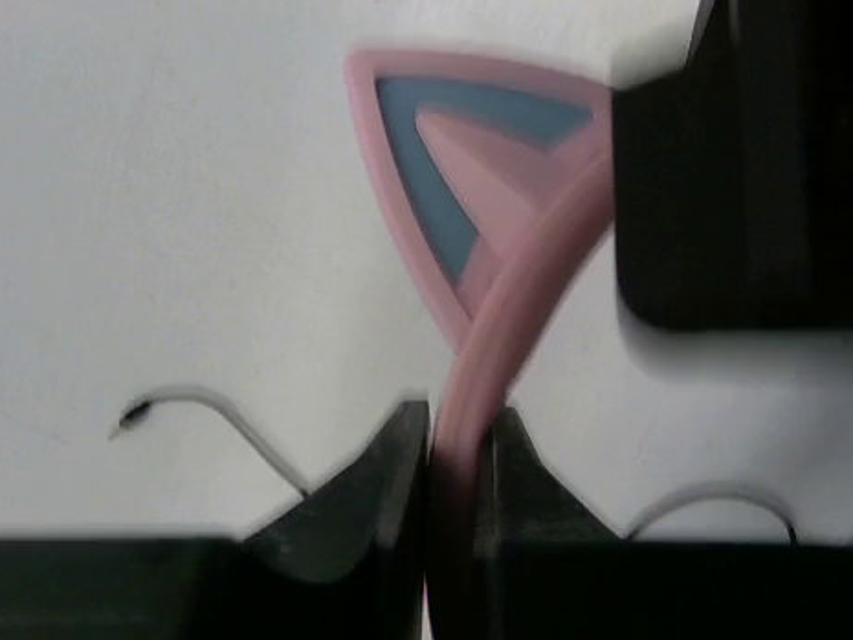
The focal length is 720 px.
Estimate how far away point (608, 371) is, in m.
0.314
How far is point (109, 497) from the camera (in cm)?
42.3
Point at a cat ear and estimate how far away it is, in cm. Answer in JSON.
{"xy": [474, 143], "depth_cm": 12.2}
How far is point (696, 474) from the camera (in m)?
0.313
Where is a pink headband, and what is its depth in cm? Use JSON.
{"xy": [534, 198], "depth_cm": 12.2}
